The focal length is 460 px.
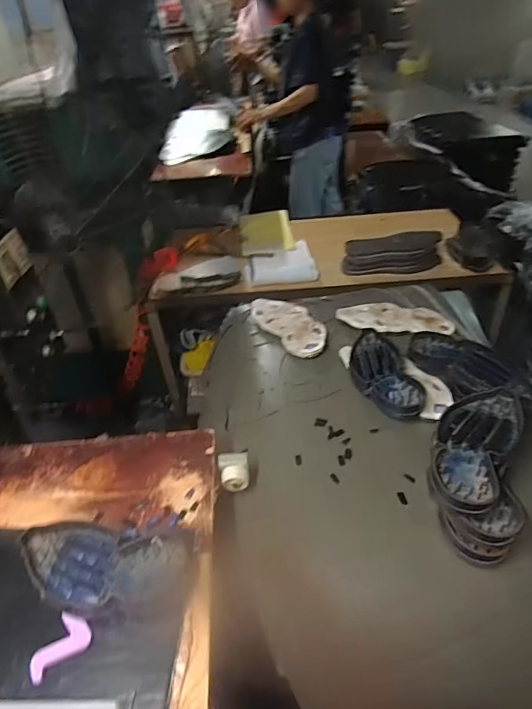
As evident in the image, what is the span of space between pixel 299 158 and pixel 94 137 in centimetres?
130.1

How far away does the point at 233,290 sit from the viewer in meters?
1.548

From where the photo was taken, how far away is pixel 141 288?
1.657m

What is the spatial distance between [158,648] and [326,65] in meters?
2.506

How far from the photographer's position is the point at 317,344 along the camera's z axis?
39.45 inches

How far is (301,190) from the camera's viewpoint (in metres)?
2.347

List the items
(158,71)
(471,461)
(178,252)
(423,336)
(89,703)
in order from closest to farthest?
(89,703) < (471,461) < (423,336) < (158,71) < (178,252)

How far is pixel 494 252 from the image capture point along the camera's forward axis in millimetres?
2009

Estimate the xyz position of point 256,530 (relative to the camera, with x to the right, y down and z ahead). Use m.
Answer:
(-0.014, 0.278, 0.721)

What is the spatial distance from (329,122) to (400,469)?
2.157 metres

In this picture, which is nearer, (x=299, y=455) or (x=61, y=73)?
(x=299, y=455)

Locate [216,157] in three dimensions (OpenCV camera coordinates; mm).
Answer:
(-202, -798, 1850)

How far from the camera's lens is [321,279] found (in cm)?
153.5

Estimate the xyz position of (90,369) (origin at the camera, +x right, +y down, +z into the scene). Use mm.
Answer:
(-750, 64, 1956)

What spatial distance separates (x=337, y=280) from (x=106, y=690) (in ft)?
4.122

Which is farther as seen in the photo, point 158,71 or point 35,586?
point 158,71

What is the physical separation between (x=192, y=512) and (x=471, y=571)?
0.401 metres

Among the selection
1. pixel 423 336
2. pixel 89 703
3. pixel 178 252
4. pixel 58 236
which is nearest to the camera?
pixel 89 703

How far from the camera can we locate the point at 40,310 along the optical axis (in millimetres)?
1054

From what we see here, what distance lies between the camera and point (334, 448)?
0.813m

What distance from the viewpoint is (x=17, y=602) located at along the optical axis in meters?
0.547

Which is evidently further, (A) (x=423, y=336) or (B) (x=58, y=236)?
(B) (x=58, y=236)

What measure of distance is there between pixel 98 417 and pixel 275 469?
4.743ft
